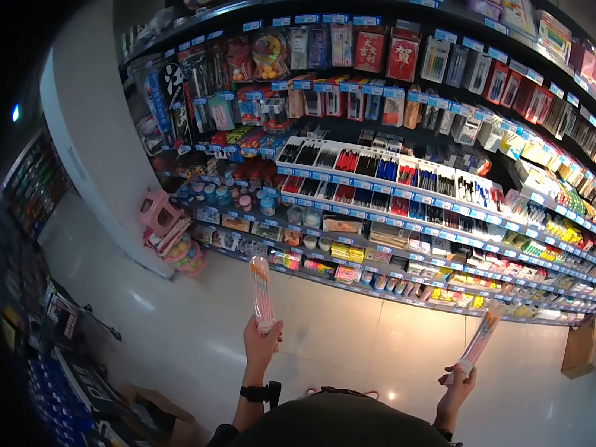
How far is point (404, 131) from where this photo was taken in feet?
4.141

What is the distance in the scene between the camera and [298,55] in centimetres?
89.4

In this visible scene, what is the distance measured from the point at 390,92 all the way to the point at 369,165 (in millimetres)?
401

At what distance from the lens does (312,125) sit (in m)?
1.354

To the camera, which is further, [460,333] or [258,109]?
[460,333]

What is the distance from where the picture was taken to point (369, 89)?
2.485 feet

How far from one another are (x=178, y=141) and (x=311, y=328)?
6.327 feet

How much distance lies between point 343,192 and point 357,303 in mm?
1056

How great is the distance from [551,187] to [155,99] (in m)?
2.748

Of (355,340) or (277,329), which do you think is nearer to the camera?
(277,329)

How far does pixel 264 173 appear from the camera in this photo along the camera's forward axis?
1.574 metres

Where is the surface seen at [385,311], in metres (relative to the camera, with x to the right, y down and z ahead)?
(0.708, 0.741, 1.704)

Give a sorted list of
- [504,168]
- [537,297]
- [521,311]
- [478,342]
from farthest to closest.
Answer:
[521,311], [537,297], [504,168], [478,342]

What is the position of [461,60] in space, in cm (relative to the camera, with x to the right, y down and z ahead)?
(64.1, -73.1, 60.2)

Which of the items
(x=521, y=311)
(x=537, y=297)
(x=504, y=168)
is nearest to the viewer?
(x=504, y=168)

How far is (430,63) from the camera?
659 millimetres

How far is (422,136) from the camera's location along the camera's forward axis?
1.188 m

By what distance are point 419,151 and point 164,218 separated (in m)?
2.116

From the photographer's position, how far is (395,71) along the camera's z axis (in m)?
0.730

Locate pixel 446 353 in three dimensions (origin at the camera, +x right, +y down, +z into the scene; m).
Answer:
(1.317, 1.210, 1.533)

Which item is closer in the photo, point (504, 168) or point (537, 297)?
point (504, 168)

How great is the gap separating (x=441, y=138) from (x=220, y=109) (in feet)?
4.519

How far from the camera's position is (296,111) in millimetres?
1087
